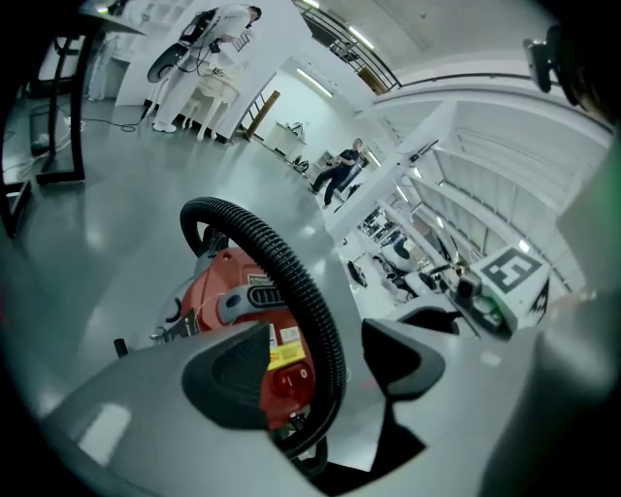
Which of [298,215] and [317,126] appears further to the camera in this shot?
[317,126]

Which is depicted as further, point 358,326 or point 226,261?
point 358,326

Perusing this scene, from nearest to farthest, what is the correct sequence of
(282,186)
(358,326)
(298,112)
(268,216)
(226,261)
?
(226,261) < (358,326) < (268,216) < (282,186) < (298,112)

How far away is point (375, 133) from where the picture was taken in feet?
13.24

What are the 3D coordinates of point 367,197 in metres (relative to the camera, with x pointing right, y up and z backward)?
(0.591, 0.555, -1.531)

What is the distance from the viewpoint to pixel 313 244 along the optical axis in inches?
56.23

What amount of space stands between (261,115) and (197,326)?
4005mm

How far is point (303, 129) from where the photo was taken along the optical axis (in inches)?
141.77

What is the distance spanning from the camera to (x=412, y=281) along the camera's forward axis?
0.92m

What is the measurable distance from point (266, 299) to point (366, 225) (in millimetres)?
6131

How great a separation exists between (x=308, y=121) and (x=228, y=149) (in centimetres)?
320.4

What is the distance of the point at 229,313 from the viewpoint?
0.14m

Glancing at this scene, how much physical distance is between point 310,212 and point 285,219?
711mm

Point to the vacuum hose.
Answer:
(292,282)

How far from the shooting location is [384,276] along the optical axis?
41.35 inches

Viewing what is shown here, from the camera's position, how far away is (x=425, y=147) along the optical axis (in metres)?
1.17

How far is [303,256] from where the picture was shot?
1155 mm

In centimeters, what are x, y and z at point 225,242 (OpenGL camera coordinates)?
(-15.5, 0.9, -23.4)
